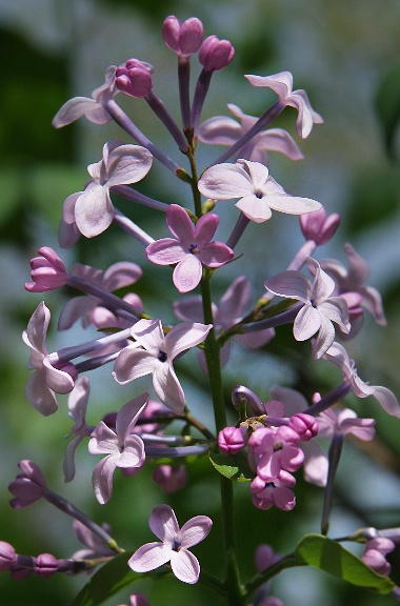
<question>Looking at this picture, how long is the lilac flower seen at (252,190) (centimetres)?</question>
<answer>1.9 cm</answer>
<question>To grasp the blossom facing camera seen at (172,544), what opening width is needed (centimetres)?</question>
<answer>1.3 cm</answer>
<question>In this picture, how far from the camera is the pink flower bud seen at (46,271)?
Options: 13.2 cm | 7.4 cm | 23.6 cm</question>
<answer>23.6 cm</answer>
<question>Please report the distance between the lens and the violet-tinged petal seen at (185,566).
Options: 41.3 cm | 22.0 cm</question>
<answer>22.0 cm</answer>
